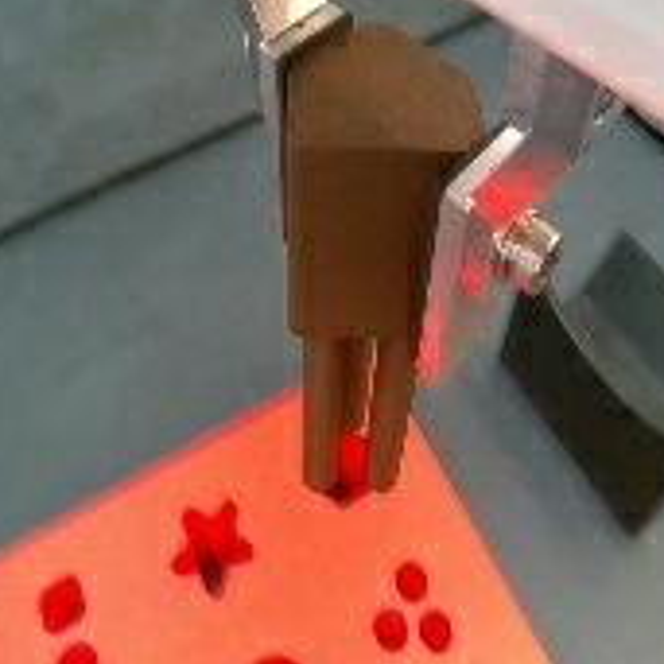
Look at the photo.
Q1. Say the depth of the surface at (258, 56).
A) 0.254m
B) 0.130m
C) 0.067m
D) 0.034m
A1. B

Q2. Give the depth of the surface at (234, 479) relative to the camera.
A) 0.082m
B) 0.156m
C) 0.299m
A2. C

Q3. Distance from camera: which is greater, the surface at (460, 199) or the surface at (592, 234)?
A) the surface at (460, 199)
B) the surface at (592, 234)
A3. B

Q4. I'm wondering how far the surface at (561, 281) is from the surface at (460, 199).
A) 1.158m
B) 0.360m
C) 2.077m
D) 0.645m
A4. B

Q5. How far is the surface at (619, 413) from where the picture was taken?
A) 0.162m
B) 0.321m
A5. B

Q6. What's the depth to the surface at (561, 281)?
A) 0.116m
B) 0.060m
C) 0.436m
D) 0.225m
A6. C

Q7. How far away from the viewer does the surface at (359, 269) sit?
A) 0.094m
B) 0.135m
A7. B

